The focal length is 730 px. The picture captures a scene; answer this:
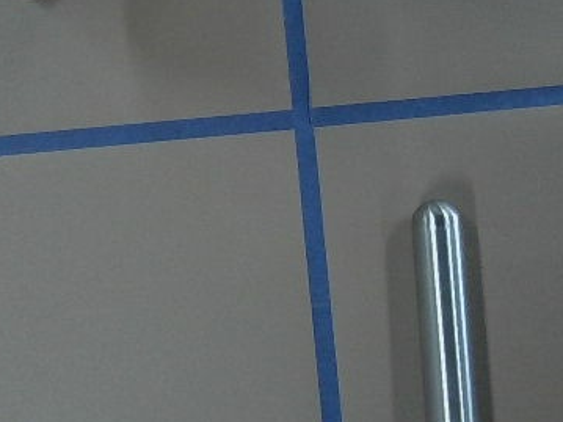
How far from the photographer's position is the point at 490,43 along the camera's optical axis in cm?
36.4

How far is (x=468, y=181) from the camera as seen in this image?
1.198 feet

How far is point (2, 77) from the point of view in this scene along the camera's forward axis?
0.357m

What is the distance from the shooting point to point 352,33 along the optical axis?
14.22 inches

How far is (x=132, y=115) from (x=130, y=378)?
12.9cm

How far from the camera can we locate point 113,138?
35.9 centimetres

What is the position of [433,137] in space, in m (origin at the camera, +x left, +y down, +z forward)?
(-0.076, -0.037, 0.364)

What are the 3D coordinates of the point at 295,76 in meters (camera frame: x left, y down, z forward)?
(-0.007, -0.067, 0.361)

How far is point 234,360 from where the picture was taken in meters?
0.364

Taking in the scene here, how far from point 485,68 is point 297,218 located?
0.121 meters

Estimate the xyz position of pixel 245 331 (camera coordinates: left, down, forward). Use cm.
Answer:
(1.8, 5.9, 36.4)

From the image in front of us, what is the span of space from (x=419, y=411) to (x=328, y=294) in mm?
74

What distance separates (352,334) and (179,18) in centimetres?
17.9

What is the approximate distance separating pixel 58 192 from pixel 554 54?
0.257m

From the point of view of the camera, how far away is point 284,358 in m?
0.365

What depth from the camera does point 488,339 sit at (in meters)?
0.367

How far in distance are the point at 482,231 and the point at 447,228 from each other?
1.04 inches

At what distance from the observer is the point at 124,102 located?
35.9 cm
